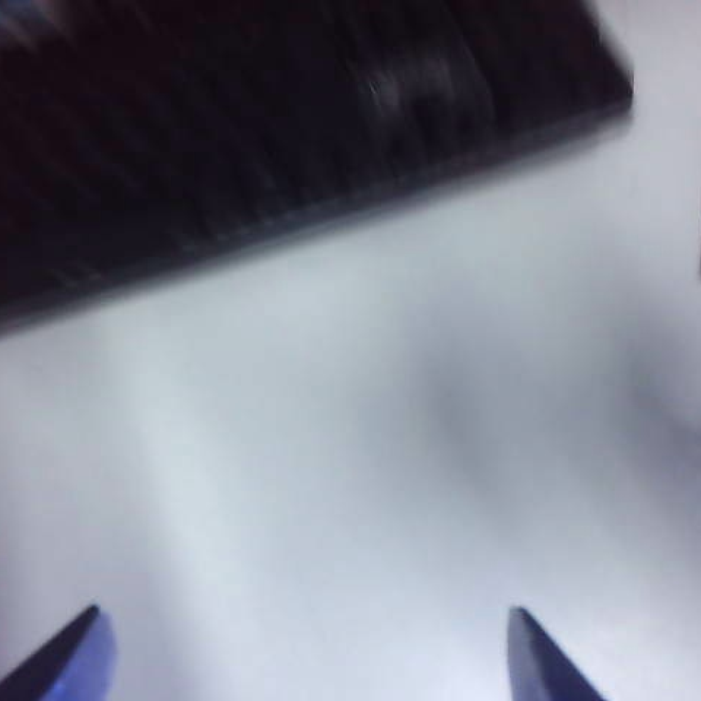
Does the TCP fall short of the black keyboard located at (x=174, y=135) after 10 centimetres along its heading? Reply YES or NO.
YES

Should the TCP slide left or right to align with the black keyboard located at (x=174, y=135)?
left

